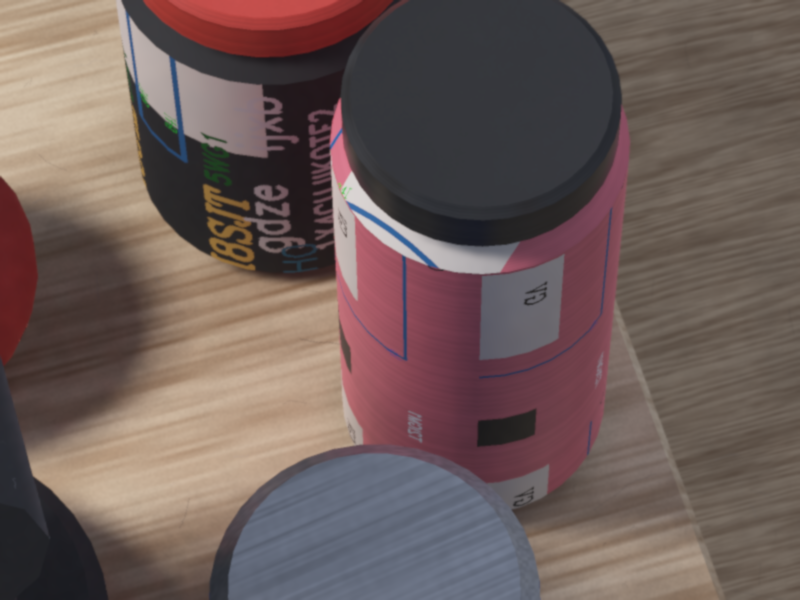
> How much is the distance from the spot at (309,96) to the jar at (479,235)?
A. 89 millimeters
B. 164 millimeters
A.
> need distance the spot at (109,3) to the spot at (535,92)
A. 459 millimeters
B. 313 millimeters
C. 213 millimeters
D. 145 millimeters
C.
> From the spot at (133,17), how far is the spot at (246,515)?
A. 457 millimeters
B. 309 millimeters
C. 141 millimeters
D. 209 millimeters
C.
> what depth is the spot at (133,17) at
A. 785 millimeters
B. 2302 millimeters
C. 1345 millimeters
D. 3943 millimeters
A.
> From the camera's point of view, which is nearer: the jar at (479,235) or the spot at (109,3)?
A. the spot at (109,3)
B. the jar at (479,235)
B.
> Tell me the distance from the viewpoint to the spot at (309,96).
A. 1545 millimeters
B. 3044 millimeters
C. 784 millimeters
C.
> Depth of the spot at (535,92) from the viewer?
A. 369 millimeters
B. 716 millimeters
B.
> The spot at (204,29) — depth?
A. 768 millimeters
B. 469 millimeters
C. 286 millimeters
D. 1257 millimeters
A.
